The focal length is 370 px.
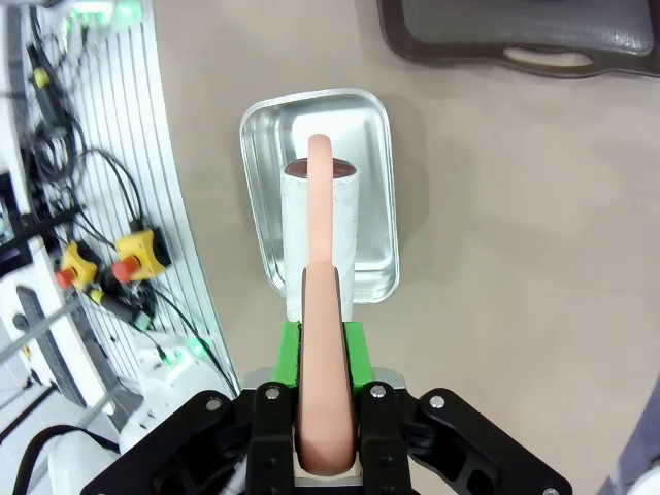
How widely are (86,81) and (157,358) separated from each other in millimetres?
585

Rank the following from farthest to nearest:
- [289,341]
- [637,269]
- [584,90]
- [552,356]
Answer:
[552,356] → [637,269] → [584,90] → [289,341]

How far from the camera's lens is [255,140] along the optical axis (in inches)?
12.52

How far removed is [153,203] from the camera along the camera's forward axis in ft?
1.987

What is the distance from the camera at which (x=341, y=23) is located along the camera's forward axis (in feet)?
0.967

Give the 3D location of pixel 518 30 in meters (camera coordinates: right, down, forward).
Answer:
(0.161, -0.193, 0.253)

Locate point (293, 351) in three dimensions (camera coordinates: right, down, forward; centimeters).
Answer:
(-1.4, 3.4, 13.0)

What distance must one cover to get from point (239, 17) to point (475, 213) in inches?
11.91

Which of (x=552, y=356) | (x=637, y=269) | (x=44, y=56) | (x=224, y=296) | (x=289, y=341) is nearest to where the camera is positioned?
(x=289, y=341)

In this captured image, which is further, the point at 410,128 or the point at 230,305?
the point at 230,305

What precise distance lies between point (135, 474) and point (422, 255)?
32.9 centimetres

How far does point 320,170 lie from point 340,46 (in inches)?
8.06

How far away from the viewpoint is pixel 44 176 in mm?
627

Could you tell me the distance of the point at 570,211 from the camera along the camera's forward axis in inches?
12.05

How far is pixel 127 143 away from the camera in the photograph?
571mm

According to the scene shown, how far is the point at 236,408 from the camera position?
0.103 meters

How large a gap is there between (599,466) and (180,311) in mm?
801

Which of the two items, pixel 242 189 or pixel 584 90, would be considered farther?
pixel 242 189

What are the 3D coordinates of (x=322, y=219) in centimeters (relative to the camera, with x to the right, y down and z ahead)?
(-0.4, -1.6, 16.8)

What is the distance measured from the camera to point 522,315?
360mm

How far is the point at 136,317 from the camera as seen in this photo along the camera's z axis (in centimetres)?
65.8

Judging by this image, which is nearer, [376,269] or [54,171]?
[376,269]

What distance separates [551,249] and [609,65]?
0.613 feet
